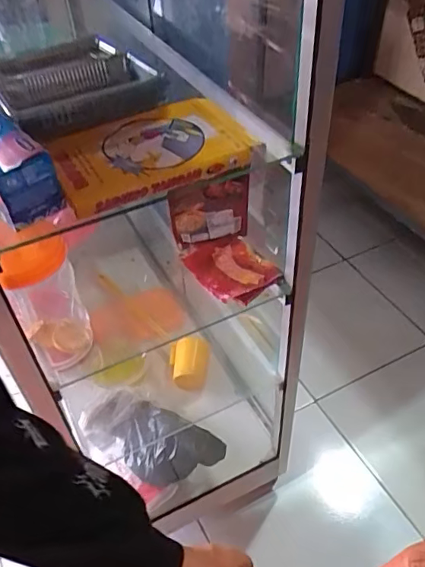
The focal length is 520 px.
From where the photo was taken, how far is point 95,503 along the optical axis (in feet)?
1.360

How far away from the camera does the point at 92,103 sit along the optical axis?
0.592 m

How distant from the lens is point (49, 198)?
0.497 m

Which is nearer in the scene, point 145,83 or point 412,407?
point 145,83

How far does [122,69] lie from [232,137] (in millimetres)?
180

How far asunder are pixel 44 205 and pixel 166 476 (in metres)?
0.602

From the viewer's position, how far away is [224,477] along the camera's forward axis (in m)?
0.999

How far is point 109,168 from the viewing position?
1.715 ft

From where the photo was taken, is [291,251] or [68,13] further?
[68,13]

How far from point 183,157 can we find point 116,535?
14.28 inches

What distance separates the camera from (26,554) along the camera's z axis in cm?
38.9

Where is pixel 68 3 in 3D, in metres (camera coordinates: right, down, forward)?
(-0.335, -0.652, 1.285)

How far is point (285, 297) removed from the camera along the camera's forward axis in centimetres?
72.5

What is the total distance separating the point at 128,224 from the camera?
4.780 ft

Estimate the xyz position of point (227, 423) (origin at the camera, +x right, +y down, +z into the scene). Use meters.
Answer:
(0.032, 0.291, 1.050)

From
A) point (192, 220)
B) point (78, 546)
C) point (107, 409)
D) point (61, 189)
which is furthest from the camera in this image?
point (107, 409)

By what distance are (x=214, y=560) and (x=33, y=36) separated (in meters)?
0.985

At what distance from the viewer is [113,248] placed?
1451mm

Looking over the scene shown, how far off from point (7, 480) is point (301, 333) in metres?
0.695

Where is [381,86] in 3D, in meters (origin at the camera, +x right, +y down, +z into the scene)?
(0.708, -0.818, 2.223)

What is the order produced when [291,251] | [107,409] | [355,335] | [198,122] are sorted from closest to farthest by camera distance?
1. [198,122]
2. [291,251]
3. [107,409]
4. [355,335]

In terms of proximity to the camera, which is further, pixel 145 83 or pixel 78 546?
pixel 145 83

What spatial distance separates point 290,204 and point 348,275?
1.138m
